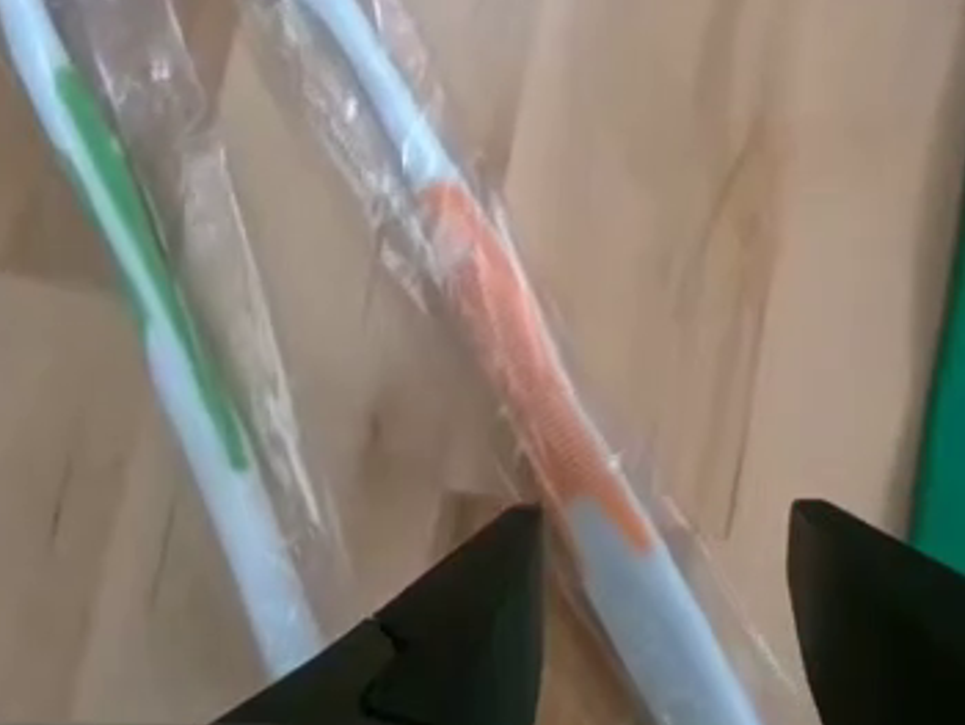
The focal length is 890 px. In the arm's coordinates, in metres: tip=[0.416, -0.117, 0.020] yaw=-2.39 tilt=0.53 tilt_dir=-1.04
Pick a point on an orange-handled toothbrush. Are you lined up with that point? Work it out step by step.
Orange-handled toothbrush: at (522, 381)
Going straight down, the gripper lands at: (648, 527)
Gap right in the picture ≈ -0.019 m
Gap up in the picture ≈ 0.021 m
Picture right, in the arm's axes = (cos(yaw), sin(yaw)) = (cos(-2.39), sin(-2.39)) = (-0.731, -0.683)
Picture up, in the arm's axes = (-sin(yaw), cos(yaw)) = (0.683, -0.731)
Move = gap right * picture right + gap up * picture up = -0.019 * (-0.731, -0.683) + 0.021 * (0.683, -0.731) = (0.028, -0.002) m
New position = tip + move = (0.416, -0.117) + (0.028, -0.002) = (0.444, -0.119) m
Distance to move = sqrt(0.028^2 + (-0.002)^2) = 0.028 m
Lined up (within 0.02 m)? 0.028 >= 0.02, so no
